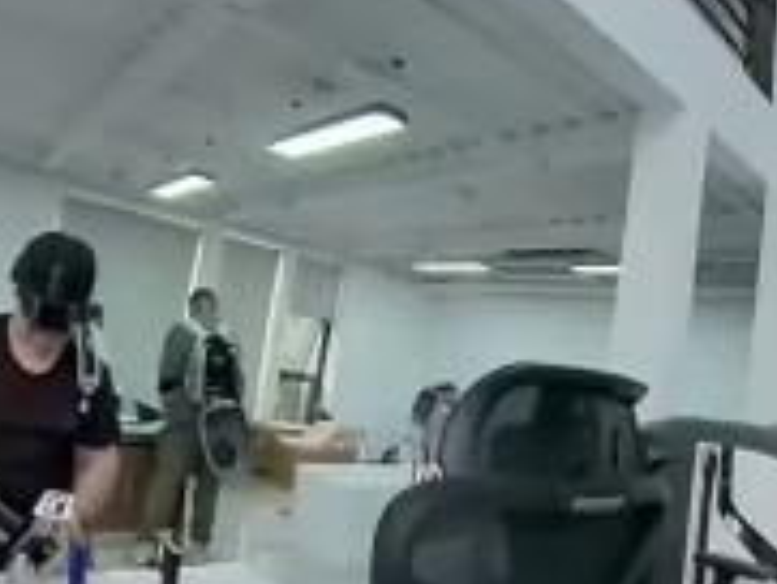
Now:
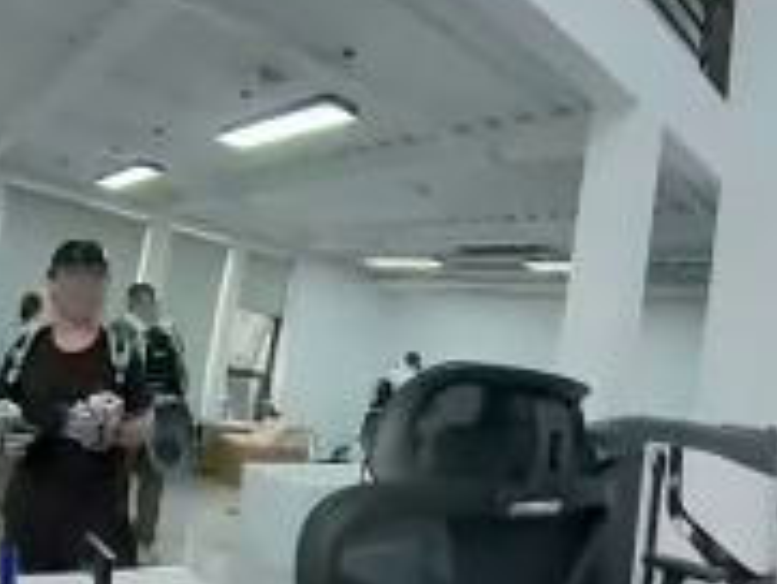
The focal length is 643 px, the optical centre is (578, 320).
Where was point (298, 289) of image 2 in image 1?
[348, 294]
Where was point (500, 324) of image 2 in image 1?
[547, 326]
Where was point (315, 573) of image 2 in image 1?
[390, 567]
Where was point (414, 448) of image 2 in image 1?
[479, 446]
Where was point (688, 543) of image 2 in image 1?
[739, 541]
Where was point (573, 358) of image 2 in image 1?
[625, 359]
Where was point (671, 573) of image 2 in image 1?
[723, 571]
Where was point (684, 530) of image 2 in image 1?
[735, 529]
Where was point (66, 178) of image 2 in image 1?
[121, 188]
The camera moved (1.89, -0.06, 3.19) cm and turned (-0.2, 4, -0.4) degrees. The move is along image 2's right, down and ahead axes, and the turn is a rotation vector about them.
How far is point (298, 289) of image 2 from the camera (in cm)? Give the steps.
Match in image 1: (348, 294)
Lens distortion: too large to triangulate
Depth ~ 559.6 cm
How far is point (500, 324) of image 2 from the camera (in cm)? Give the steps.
Match in image 1: (547, 326)
Lens distortion: small
Corrected for the turn = (547, 326) rotated by (0.2, -4, 0.4) degrees = (502, 323)
Shift in x = 502 - 500 = 2 px, too small to triangulate
Depth ~ 512.5 cm
